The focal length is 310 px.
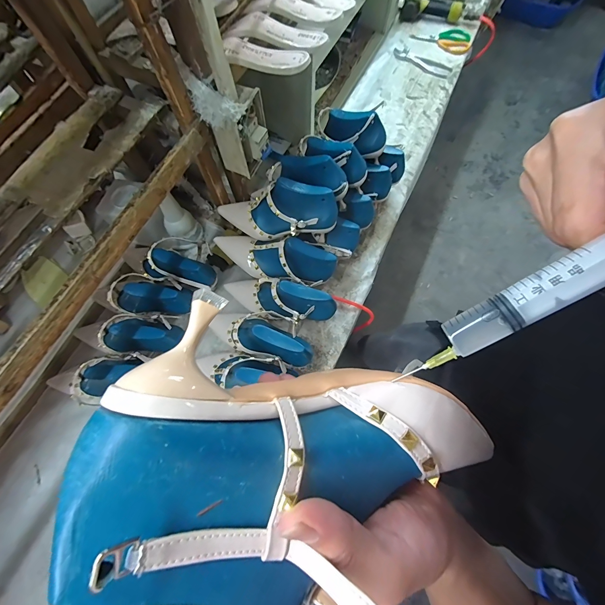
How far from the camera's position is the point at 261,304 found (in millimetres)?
675

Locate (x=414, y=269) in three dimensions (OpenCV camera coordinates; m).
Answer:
(0.543, -0.161, 1.493)

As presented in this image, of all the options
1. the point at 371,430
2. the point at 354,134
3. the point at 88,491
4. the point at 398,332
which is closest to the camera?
the point at 88,491

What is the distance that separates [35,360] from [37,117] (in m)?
0.41

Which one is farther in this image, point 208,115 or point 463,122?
point 463,122

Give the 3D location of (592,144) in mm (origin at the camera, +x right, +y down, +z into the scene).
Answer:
(139, -76, 147)

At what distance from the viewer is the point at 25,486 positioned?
1.916ft

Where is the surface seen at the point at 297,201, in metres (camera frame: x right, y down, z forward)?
(-0.009, -0.191, 0.580)

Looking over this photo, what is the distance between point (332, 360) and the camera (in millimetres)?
681

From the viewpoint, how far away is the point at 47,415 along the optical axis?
636 millimetres

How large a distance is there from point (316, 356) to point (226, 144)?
454mm

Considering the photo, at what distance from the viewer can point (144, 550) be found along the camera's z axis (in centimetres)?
11.6

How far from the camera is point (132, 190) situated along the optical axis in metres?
0.69

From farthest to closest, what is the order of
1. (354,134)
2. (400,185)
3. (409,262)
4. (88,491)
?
(409,262)
(400,185)
(354,134)
(88,491)

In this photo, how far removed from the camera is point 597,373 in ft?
0.96

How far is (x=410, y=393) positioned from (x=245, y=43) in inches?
22.87

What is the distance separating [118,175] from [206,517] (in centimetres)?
84.0

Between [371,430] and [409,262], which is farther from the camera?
[409,262]

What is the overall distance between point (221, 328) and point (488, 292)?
48.64 inches

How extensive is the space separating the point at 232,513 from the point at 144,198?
17.70 inches

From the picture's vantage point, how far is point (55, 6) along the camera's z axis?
465 millimetres

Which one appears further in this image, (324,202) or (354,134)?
(354,134)

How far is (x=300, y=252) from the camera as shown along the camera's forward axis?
612 mm
